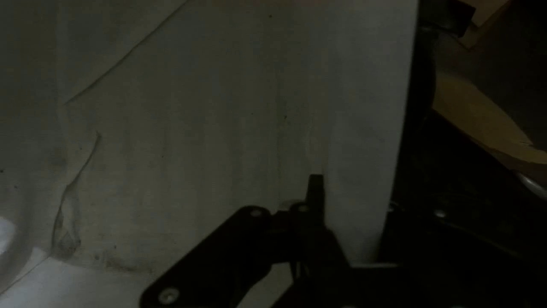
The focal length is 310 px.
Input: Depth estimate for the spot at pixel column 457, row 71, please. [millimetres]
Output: About 950mm.
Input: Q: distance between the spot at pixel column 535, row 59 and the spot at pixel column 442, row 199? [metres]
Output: Looks like 0.686m.
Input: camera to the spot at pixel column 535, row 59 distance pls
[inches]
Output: Somewhere near 36.2in.
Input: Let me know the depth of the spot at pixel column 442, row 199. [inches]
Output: I'd say 22.1in.
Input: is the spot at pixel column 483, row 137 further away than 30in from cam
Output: nope
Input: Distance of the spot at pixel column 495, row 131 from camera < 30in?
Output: yep
